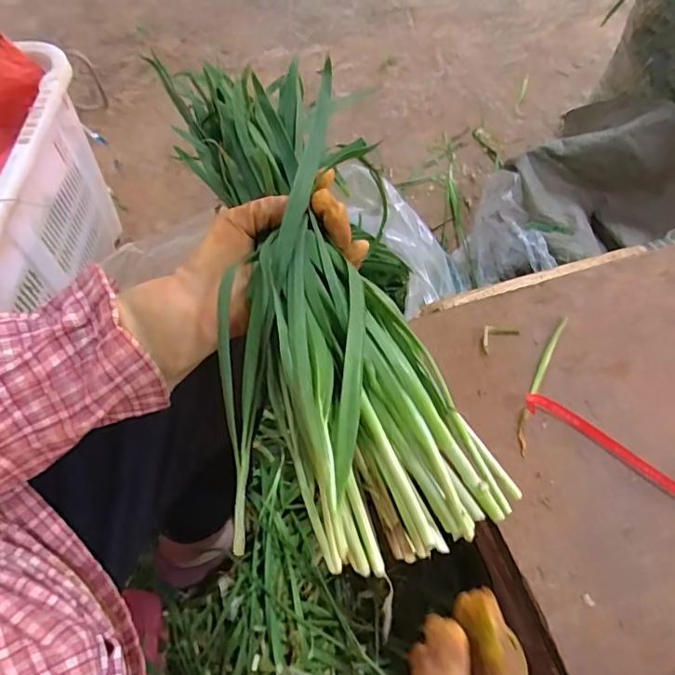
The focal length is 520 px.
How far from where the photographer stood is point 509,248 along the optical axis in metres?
0.896

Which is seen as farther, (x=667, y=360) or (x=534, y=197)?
(x=534, y=197)

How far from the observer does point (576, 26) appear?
1437 mm

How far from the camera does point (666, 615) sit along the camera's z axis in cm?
36.3

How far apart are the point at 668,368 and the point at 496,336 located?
0.155 meters

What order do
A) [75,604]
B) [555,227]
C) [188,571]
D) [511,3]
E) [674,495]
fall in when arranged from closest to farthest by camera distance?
[75,604] < [674,495] < [188,571] < [555,227] < [511,3]

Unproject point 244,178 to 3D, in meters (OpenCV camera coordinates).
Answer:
(-0.071, -0.122, 0.400)

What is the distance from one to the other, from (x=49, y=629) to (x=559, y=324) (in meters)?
0.465

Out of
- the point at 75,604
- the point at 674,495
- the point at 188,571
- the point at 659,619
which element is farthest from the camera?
the point at 188,571

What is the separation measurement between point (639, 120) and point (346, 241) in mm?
675

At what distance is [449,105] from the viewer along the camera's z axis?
1268mm

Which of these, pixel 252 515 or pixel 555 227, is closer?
pixel 252 515

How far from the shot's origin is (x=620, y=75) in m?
0.863

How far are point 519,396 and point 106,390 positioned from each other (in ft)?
1.087

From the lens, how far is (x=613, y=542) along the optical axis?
1.283ft

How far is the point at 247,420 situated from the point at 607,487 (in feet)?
0.953

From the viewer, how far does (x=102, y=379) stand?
1.066ft

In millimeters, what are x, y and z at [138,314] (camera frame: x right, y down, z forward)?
(-131, -15, 343)

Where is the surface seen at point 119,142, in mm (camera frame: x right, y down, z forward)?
(-465, -416, 1114)

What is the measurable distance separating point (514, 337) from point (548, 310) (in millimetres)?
50

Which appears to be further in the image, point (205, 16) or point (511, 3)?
point (511, 3)

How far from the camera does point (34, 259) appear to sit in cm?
71.9

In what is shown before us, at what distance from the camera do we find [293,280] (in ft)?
1.055
